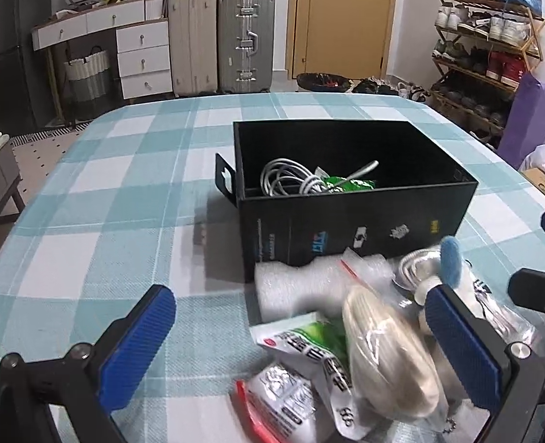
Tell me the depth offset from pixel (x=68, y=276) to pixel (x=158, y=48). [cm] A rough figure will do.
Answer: 131
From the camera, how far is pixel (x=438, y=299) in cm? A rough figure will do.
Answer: 10
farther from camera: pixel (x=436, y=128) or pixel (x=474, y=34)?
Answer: pixel (x=474, y=34)
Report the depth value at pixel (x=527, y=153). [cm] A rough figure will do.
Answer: 103
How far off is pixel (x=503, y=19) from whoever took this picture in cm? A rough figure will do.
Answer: 85
